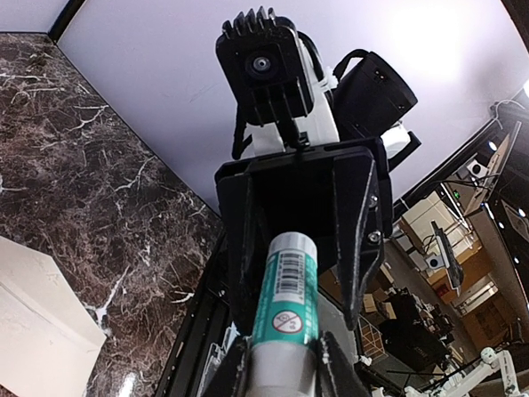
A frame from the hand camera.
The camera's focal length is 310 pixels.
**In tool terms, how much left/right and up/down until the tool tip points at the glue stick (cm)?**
Right: 0 cm, up: 1 cm

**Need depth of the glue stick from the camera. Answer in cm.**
9 cm

